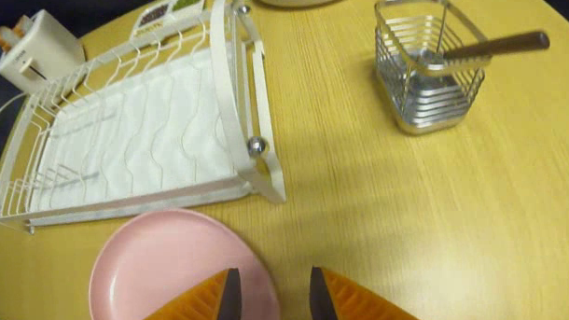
Input: Tell which is farther away: the wooden table seen at (464, 200) or the white toaster seen at (39, 52).
Output: white toaster
Input: Which one is closer to the lens, the spoon seen at (492, 48) or the pink plate seen at (165, 274), in this image?
Output: spoon
Input: From this vantage point, how far off is the dish rack seen at (137, 125)? In metres, please.
Output: 0.354
Input: In the actual world, the pink plate seen at (165, 274) is how far from the small divided dish seen at (170, 8)? In metres, please.
Output: 0.530
Input: Is point (343, 265) set back farther from the camera than the small divided dish seen at (170, 8)? (yes/no)
Output: No
